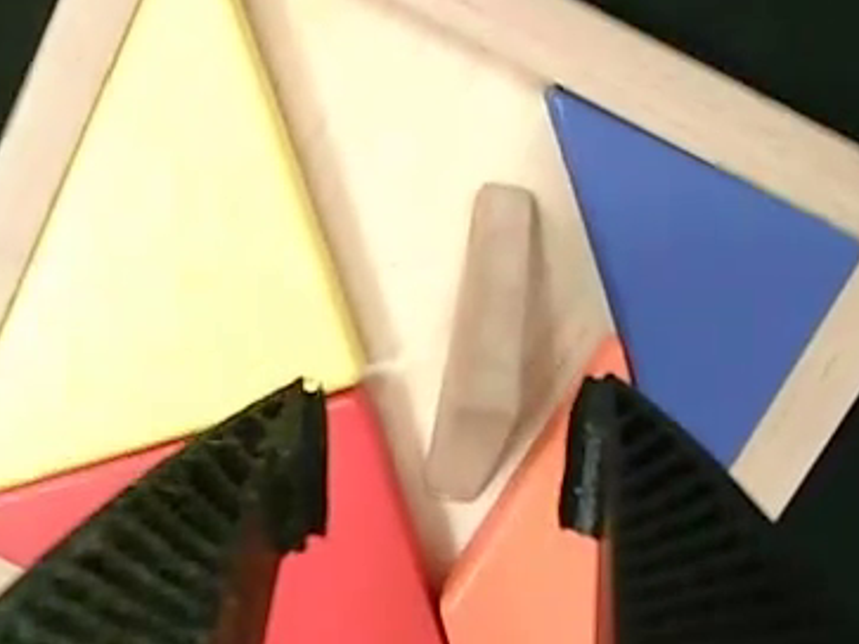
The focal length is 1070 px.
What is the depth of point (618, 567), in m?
0.097
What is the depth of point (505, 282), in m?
0.155
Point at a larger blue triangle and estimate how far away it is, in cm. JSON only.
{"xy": [725, 278], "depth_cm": 15.4}
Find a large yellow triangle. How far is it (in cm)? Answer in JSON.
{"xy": [178, 294], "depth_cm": 15.8}
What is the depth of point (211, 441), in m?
0.118
